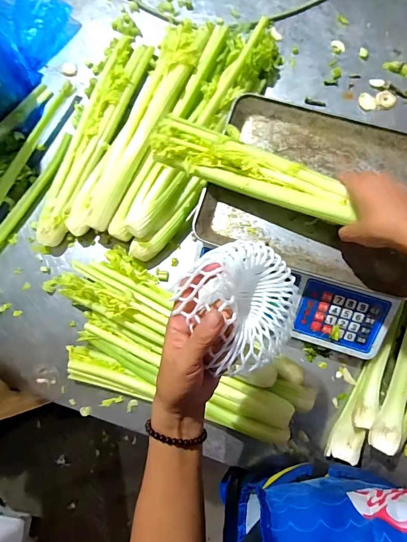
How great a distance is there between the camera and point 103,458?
1.250 meters

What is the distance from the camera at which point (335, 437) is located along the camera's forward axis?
49.4cm

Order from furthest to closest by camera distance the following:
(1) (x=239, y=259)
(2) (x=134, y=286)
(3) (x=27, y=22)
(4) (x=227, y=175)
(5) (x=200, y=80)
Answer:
(3) (x=27, y=22)
(5) (x=200, y=80)
(2) (x=134, y=286)
(4) (x=227, y=175)
(1) (x=239, y=259)

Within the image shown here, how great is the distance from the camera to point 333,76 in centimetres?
62.6

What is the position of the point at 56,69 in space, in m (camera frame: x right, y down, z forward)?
(-0.270, -0.369, 0.707)

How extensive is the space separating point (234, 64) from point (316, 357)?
1.660 ft

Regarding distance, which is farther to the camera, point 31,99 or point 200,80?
point 31,99

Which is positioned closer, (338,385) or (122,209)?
(338,385)

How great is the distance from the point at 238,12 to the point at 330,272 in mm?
536

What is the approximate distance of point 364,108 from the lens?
0.609 metres

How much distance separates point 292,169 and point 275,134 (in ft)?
0.282

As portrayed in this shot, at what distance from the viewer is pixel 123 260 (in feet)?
1.975

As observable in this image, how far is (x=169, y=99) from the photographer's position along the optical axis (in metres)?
0.612

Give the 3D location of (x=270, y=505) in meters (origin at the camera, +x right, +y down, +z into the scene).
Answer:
(0.057, 0.200, 0.257)

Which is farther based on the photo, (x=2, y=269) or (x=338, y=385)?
(x=2, y=269)

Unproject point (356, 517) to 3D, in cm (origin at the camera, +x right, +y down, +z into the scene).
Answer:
(11.9, 19.2, 22.9)

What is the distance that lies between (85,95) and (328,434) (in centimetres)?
74.4

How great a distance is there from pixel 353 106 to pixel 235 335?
0.523 meters

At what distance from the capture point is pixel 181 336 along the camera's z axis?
313mm

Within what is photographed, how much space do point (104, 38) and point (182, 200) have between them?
364 millimetres

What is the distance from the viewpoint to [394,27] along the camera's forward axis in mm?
628

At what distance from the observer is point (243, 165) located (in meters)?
0.470

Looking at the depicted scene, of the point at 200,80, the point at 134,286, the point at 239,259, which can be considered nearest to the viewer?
the point at 239,259
